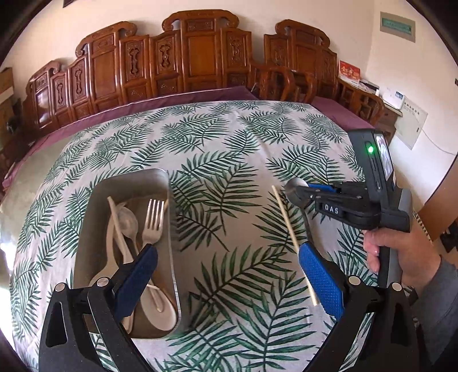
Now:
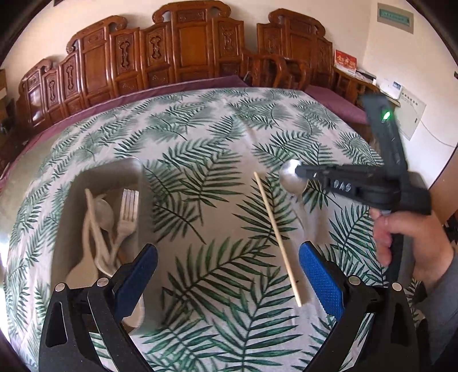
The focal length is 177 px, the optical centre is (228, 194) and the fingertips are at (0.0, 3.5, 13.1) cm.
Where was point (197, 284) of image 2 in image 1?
[222, 288]
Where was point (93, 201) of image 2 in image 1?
[116, 210]
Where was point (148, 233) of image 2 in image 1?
[173, 242]
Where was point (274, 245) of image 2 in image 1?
[290, 252]
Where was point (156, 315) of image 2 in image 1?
[183, 319]
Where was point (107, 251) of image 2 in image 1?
[132, 258]
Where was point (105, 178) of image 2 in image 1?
[127, 187]
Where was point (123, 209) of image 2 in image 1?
[148, 218]
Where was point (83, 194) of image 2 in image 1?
[105, 202]
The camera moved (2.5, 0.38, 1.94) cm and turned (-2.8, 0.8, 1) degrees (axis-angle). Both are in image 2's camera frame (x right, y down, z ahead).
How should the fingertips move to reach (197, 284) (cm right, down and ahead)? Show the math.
Same point in image 1: (222, 288)
Lens distortion: too large to triangulate
Depth ≈ 16.4 cm
Right of the camera ≈ -3.3 cm
Down from the camera ≈ 9.3 cm
Offset = (right, down, depth) − fingertips = (-3.3, 9.3, 16.4) − (0.0, 3.5, 13.1) = (-3.3, 5.8, 3.3) cm
Between the fingers? no
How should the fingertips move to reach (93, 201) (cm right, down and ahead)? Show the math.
Same point in image 1: (116, 210)
Lens distortion: too large to triangulate
Depth ≈ 18.4 cm
Right of the camera ≈ -18.0 cm
Down from the camera ≈ 0.9 cm
Offset = (right, down, depth) − fingertips = (-18.0, 0.9, 18.4) − (0.0, 3.5, 13.1) = (-18.0, -2.6, 5.3) cm
Between the fingers? no
